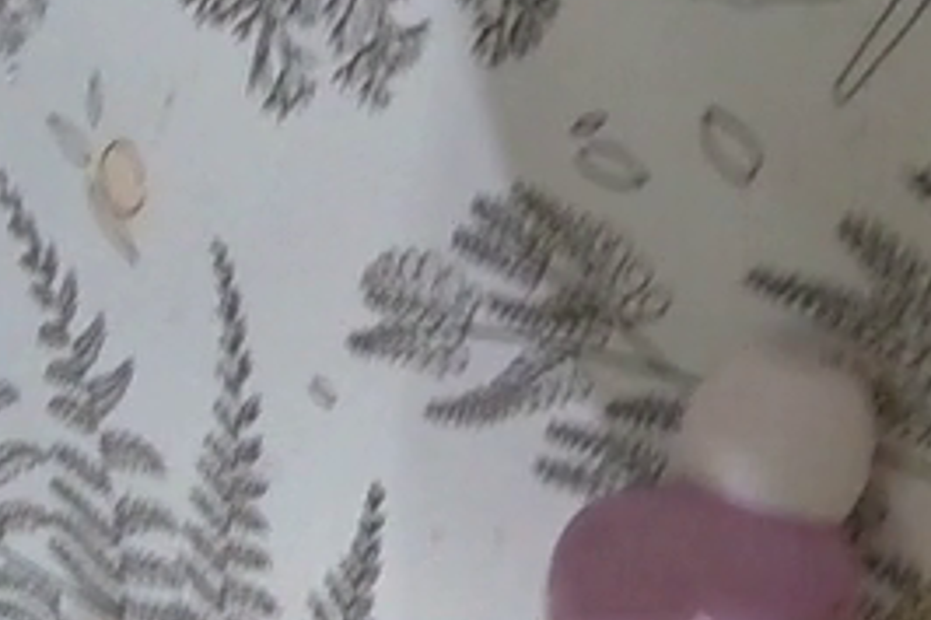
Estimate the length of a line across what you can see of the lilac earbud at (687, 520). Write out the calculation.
Physical span ≈ 1.7 cm
Endpoints: (587, 510), (845, 538)
Span in the image = √((845 − 587)² + (538 − 510)²) = 260 px
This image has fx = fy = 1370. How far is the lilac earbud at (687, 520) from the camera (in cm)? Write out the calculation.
Distance from the camera = focal length × physical span ÷ span in the image = 1370 × 1.7 ÷ 260 = 9.0 cm
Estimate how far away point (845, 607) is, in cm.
8.8
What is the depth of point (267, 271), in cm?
12.5
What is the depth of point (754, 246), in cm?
9.2
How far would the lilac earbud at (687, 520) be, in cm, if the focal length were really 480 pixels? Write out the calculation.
Distance from the camera = focal length × physical span ÷ span in the image = 480 × 1.7 ÷ 260 = 3.1 cm
